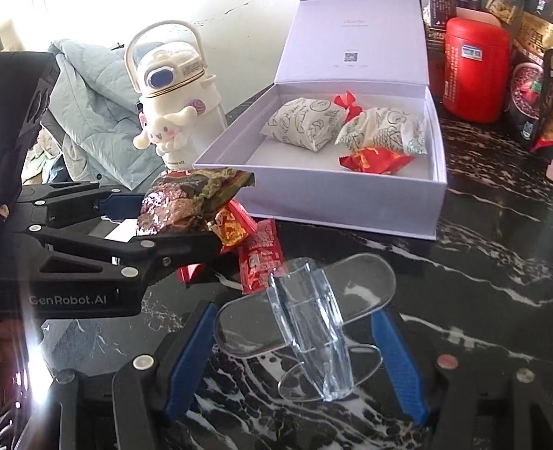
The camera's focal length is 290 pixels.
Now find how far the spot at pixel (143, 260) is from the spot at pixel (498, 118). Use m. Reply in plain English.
Best guess: 0.490 m.
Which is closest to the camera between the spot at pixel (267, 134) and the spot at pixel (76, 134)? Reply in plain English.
the spot at pixel (267, 134)
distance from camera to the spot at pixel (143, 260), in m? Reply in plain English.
It's about 0.121 m away.
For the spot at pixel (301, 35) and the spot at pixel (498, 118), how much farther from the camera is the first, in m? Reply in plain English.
by 0.077 m
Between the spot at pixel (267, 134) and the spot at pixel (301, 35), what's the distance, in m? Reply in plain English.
approx 0.205 m
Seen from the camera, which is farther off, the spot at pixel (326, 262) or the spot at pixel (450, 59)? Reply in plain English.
The more distant is the spot at pixel (450, 59).
